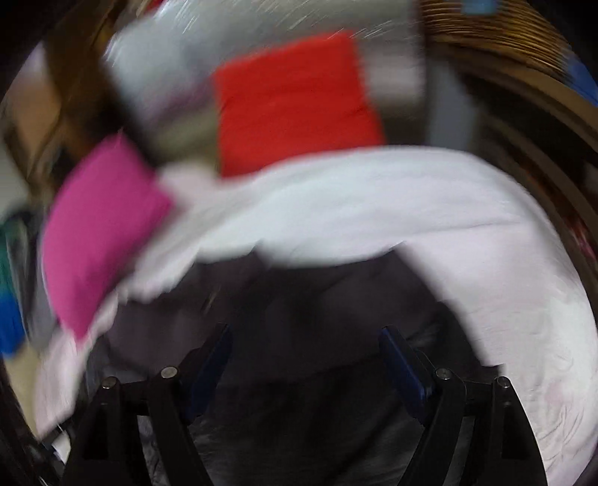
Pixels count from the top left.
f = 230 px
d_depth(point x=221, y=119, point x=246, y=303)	274 millimeters.
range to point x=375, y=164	371 millimeters.
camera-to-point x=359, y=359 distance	168 millimeters.
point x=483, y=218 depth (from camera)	245 millimeters.
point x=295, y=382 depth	164 millimeters.
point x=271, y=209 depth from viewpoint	343 millimeters.
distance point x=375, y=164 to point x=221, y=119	417 millimeters.
